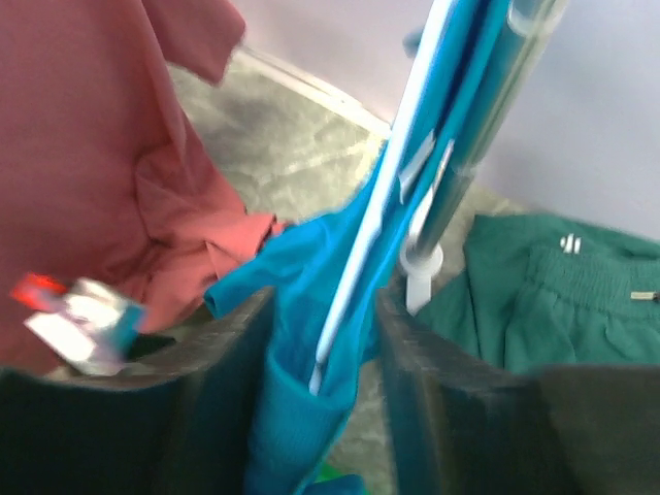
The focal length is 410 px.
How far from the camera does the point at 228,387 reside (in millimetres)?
95

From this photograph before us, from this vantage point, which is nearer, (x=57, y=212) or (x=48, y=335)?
(x=48, y=335)

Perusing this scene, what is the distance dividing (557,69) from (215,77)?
1.240 ft

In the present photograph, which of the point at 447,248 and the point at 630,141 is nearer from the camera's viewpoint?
the point at 630,141

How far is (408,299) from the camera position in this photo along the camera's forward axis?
0.493m

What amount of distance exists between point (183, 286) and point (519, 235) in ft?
1.373

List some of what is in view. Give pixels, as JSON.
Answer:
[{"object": "hanger wire", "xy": [368, 225]}]

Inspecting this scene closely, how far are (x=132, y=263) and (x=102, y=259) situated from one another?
0.034 metres

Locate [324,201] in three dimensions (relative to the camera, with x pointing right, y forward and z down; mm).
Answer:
(-18, 562, -60)

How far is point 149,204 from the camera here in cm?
50.5

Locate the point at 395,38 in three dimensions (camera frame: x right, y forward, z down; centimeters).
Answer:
(6.9, 47.9, -24.6)

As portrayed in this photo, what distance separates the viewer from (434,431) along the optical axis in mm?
65

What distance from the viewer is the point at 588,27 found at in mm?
344

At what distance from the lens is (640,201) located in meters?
0.451

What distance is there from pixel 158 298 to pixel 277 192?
212 mm

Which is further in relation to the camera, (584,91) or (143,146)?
(143,146)

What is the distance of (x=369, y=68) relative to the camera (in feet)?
1.789

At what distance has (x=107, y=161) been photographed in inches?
17.22
